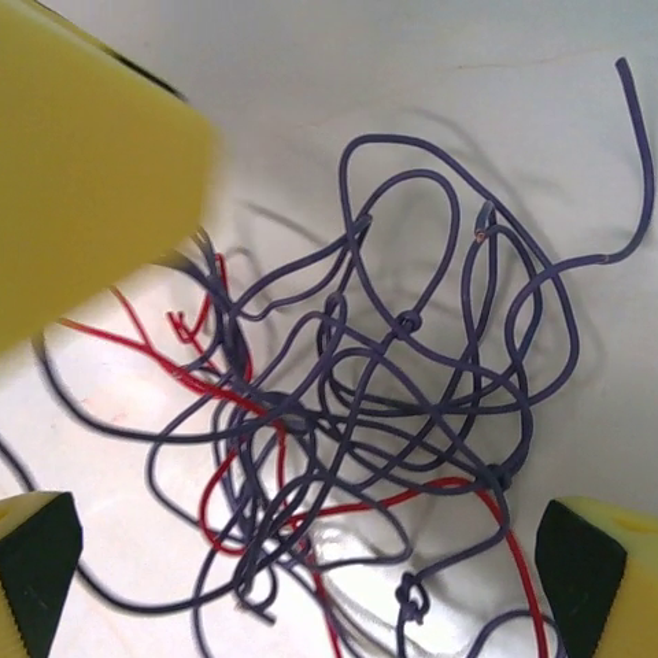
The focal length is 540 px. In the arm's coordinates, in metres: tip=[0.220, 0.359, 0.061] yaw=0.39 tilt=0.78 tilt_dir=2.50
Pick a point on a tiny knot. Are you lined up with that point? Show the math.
Tiny knot: pixel (414, 609)
Going straight down, the gripper lands at: (390, 493)
Error right in the image: about 0.005 m
Error up in the image: about -0.027 m
Image right, in the arm's axes = (cos(yaw), sin(yaw)) = (cos(0.39), sin(0.39)) = (0.925, 0.380)
Image up, in the arm's axes = (-sin(yaw), cos(yaw)) = (-0.380, 0.925)
Move = error right * image right + error up * image up = 0.005 * (0.925, 0.380) + (-0.027) * (-0.380, 0.925) = (0.015, -0.023) m
Goal = tip + move = (0.220, 0.359) + (0.015, -0.023) = (0.235, 0.336) m
Distance to move = sqrt(0.015^2 + (-0.023)^2) = 0.027 m
Lined up (within 0.02 m)? 0.027 >= 0.02, so no
